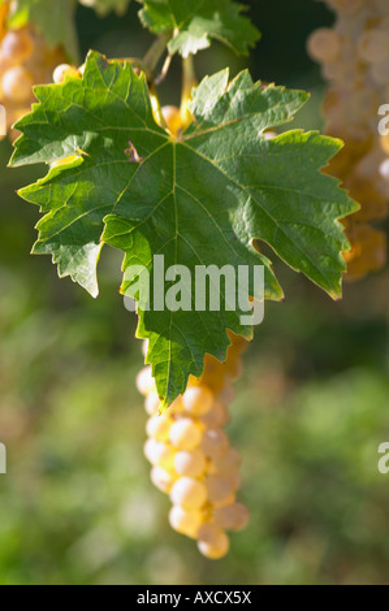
real distance the leaf stem at x=187, y=89 to the grape leaf at x=182, y=195 (inches): 3.5
real distance point x=160, y=160 to point x=43, y=1 (inches): 5.0
real distance point x=227, y=286 to point x=177, y=22 (inches): 5.0
camera depth of the leaf stem at x=187, y=89 (inches): 20.8
